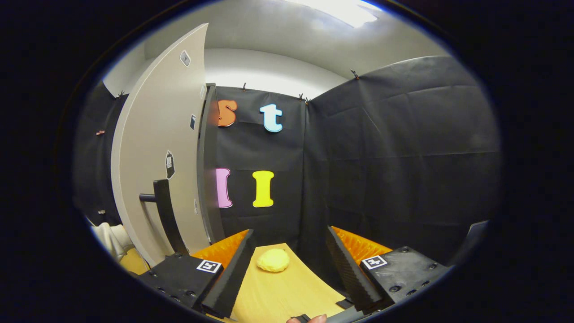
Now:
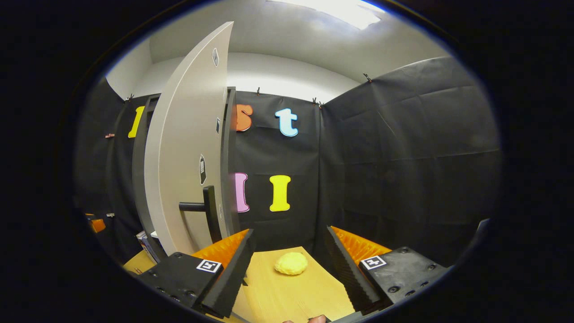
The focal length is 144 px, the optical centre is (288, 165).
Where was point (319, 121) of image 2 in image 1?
[305, 117]
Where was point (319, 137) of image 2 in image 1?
[304, 133]
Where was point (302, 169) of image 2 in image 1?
[286, 165]
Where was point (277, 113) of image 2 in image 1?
[262, 108]
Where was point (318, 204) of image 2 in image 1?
[302, 201]
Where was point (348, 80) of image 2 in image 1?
[337, 76]
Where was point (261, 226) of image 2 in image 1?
[244, 222]
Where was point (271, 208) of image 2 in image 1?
[255, 204]
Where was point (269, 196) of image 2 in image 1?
[252, 192]
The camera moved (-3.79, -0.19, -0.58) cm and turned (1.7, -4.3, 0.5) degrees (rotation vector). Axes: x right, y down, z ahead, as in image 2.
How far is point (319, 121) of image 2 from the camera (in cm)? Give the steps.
In image 1: (305, 117)
Lens distortion: too large to triangulate
Depth by eye: about 107.8 cm
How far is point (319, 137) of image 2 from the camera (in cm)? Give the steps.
In image 1: (304, 133)
Lens distortion: small
Corrected for the turn = (304, 133) rotated by (-1.7, 4.3, -0.5) degrees = (315, 137)
Shift in x = 315 - 319 = -4 px, too small to triangulate
Depth by eye: about 105.3 cm
